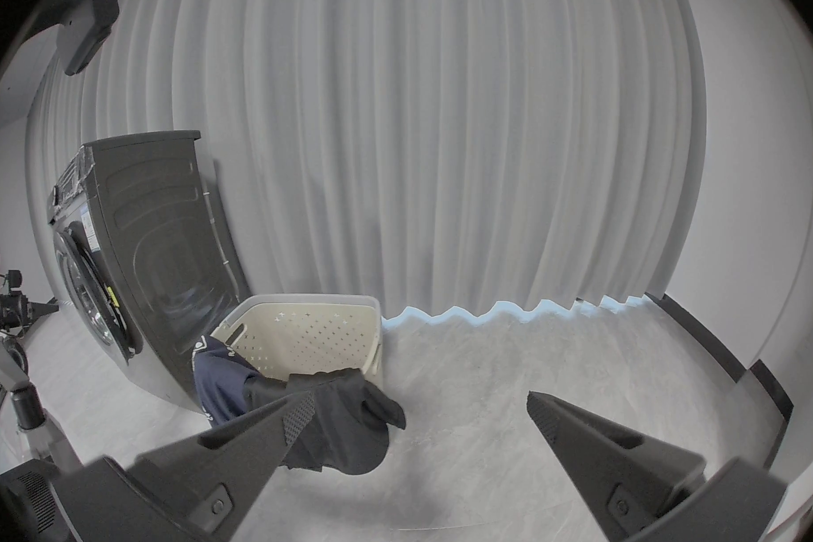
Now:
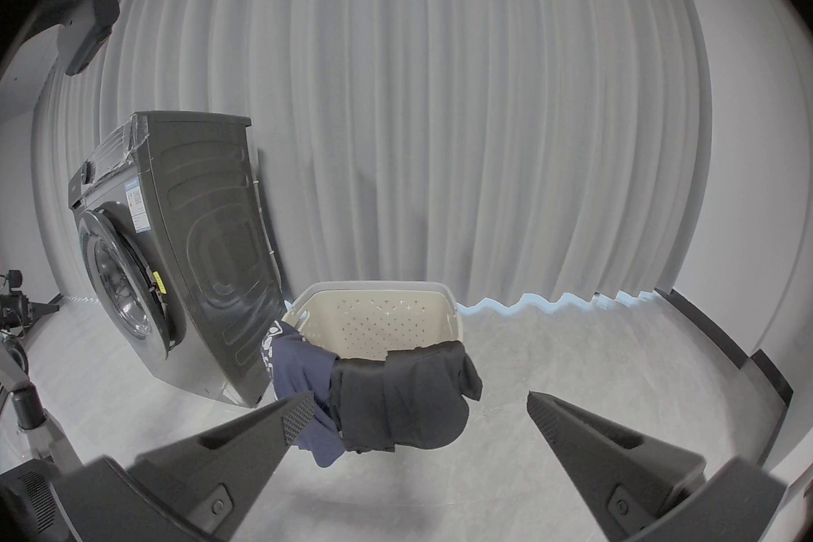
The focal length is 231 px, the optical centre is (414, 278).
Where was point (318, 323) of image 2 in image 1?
[259, 336]
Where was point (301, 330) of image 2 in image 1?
[235, 343]
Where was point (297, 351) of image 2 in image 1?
[211, 368]
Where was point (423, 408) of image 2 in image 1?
[330, 435]
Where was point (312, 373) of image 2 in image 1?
[226, 389]
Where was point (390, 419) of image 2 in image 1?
[305, 441]
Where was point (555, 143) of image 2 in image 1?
[522, 136]
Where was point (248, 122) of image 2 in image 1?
[197, 136]
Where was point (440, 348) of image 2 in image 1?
[337, 376]
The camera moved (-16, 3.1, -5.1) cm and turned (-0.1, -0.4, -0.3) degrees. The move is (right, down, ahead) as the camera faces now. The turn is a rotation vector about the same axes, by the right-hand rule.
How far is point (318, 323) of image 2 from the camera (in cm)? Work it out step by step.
In image 1: (259, 336)
Lens distortion: too large to triangulate
Depth by eye ≈ 60.7 cm
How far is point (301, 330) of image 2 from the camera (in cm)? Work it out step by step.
In image 1: (235, 343)
Lens distortion: too large to triangulate
Depth by eye ≈ 52.3 cm
